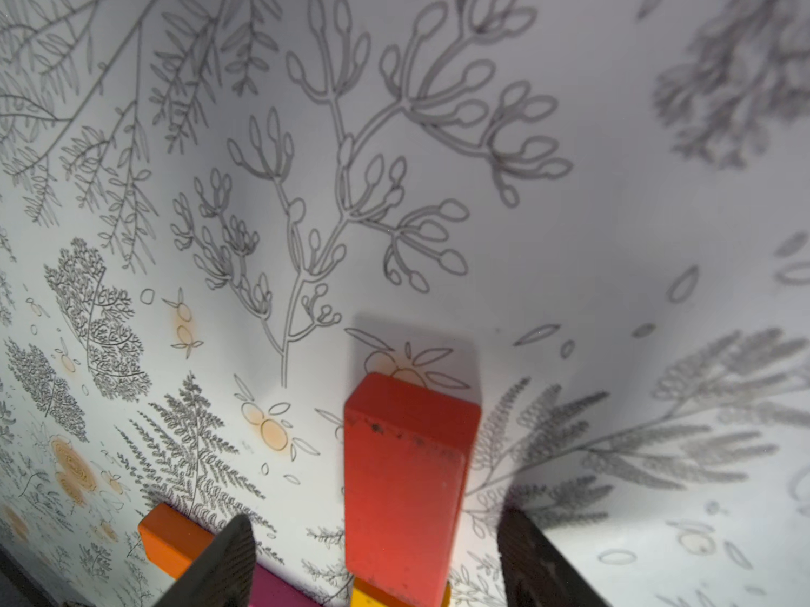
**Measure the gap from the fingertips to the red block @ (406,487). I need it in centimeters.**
Around 2.1 cm.

